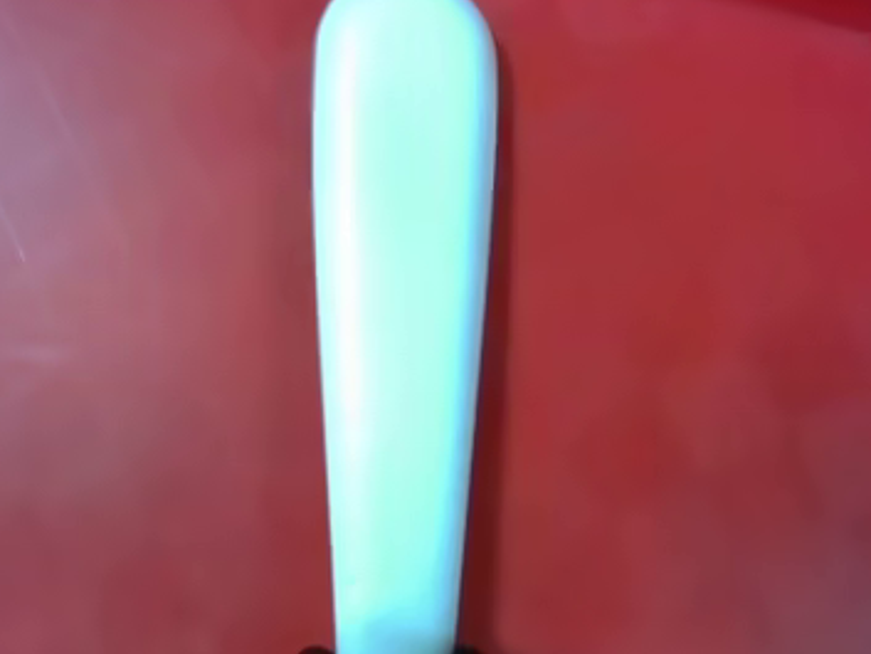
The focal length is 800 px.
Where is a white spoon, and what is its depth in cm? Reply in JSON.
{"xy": [403, 80], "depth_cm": 8.8}
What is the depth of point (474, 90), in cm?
8.9
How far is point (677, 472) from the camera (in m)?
0.097
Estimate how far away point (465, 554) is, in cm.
9.8
